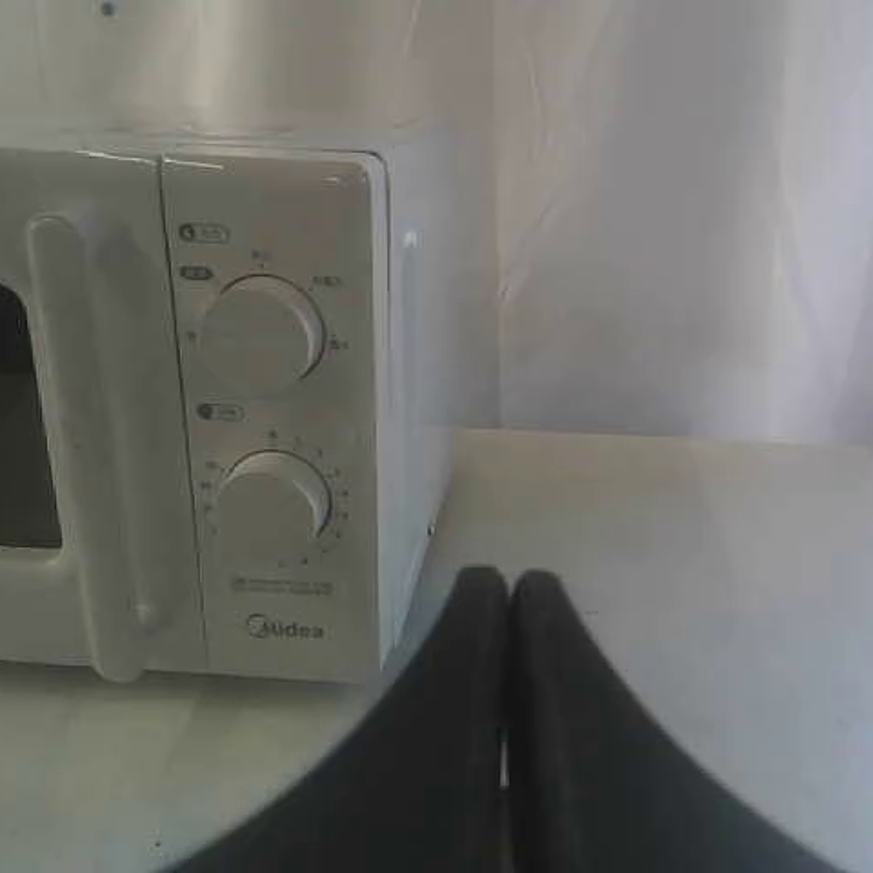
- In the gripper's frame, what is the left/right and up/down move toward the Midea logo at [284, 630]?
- 0.082 m left, 0.129 m down.
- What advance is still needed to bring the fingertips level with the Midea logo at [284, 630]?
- 0.187 m.
